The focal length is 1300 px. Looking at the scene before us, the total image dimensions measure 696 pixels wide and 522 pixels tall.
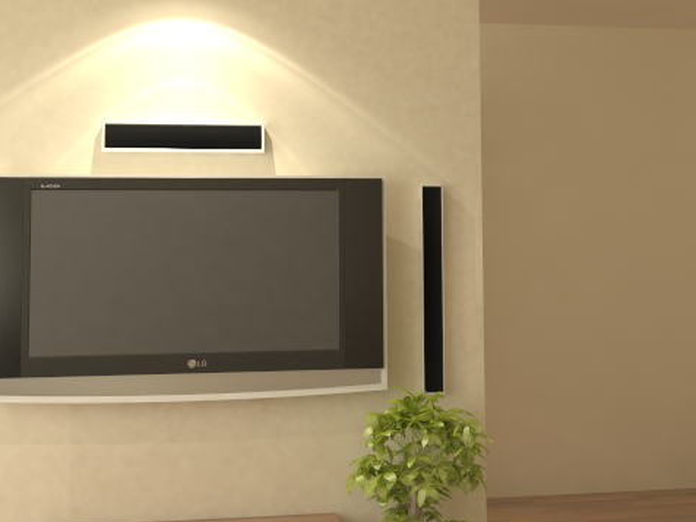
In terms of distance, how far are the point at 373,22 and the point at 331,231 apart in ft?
2.64

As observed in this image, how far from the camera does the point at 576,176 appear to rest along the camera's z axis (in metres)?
8.17

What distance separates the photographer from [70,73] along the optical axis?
466 centimetres

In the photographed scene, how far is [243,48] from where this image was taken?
15.5 ft

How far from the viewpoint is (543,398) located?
26.6 ft

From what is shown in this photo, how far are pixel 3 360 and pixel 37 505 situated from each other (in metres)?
0.52

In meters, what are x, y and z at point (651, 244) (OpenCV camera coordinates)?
(1.95, -0.10, 8.20)

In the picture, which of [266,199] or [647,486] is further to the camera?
[647,486]

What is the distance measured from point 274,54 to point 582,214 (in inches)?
153

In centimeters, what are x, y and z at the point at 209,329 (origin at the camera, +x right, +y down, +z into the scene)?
(-47, 23, 457)

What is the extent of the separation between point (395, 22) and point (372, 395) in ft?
4.50

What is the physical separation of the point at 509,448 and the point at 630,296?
1.23 meters

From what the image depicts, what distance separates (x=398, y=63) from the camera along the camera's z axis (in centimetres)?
478

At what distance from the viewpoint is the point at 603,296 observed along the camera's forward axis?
817 centimetres

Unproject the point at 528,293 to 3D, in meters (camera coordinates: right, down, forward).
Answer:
(1.13, 0.20, 8.11)

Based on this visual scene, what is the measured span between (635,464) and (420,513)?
3.81 meters

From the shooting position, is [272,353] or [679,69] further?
[679,69]

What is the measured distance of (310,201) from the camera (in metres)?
4.61

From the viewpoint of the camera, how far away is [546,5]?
5.94 m

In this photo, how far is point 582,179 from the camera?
8.17 meters

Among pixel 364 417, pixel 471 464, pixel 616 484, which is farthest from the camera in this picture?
pixel 616 484

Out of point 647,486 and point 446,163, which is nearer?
point 446,163

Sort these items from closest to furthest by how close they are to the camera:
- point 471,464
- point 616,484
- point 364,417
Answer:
point 471,464 → point 364,417 → point 616,484
